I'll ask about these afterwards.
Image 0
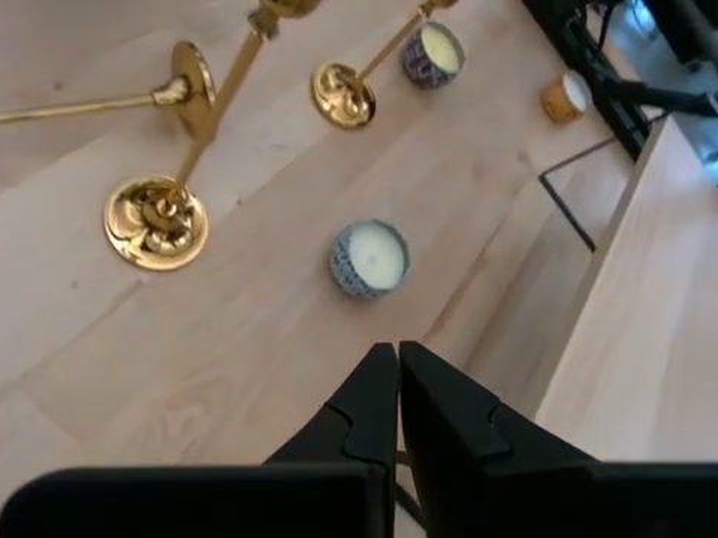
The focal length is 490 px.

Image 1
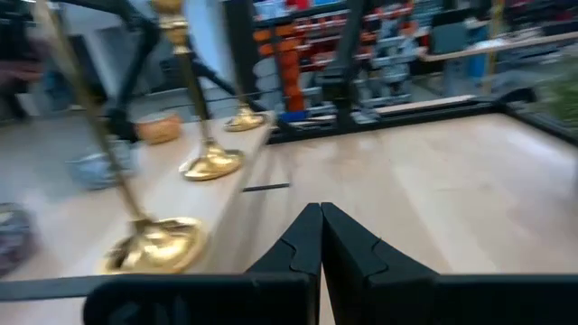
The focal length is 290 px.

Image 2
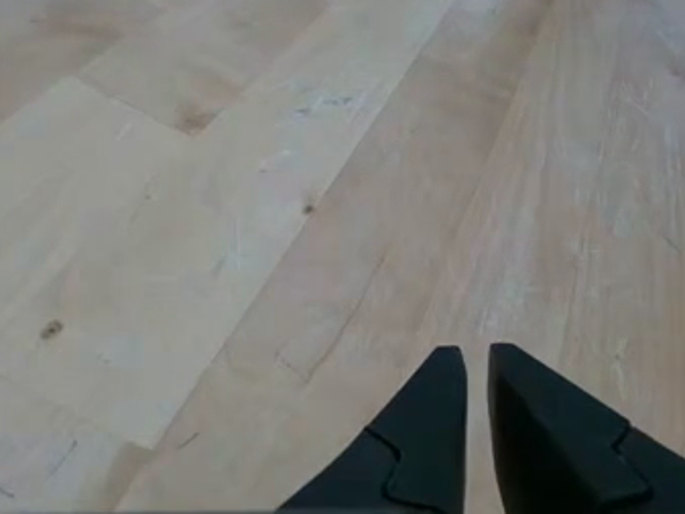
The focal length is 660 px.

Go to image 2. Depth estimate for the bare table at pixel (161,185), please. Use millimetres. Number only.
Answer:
212
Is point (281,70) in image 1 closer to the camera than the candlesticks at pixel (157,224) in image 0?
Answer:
no
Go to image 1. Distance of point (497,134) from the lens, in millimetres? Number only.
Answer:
593
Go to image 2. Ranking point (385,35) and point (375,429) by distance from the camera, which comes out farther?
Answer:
point (385,35)
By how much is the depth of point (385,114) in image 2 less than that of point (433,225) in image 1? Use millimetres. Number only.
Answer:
116
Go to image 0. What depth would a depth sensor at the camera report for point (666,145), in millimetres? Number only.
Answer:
442
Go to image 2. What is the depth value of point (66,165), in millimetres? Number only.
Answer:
207
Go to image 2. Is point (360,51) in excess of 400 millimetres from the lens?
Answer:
no
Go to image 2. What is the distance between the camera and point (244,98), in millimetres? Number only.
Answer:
249
